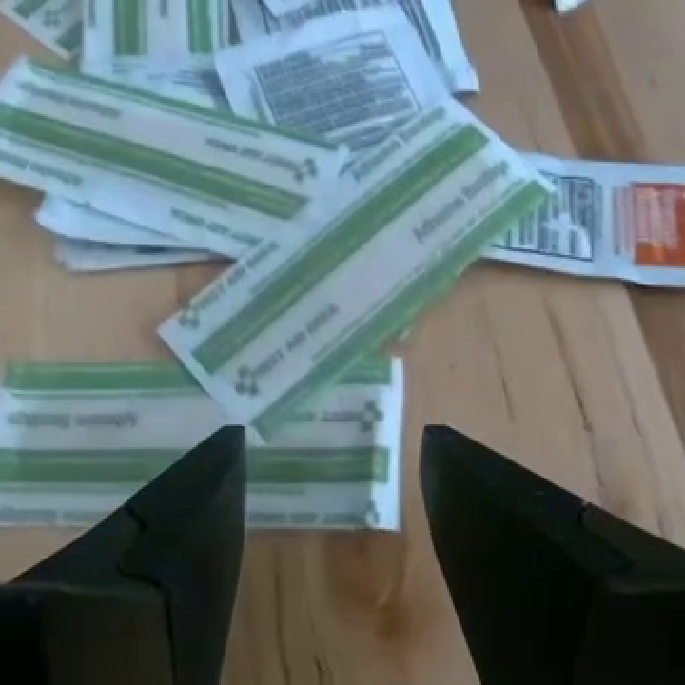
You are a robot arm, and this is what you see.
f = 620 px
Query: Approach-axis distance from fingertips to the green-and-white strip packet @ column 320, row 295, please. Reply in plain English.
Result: Depth-wise, along the approach, the green-and-white strip packet @ column 320, row 295 lies in front of the fingers by 34 mm.
